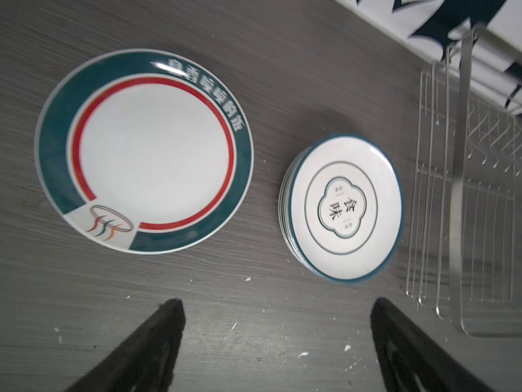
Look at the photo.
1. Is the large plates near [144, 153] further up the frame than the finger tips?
Yep
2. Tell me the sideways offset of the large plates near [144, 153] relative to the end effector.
Left 14.3 cm
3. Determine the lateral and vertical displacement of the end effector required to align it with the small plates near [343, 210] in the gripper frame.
Right 10.0 cm / down 8.1 cm
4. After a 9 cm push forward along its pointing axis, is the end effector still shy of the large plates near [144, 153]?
Yep
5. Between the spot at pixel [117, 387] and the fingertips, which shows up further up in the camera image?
The fingertips
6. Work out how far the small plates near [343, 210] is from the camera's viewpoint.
31.4 cm
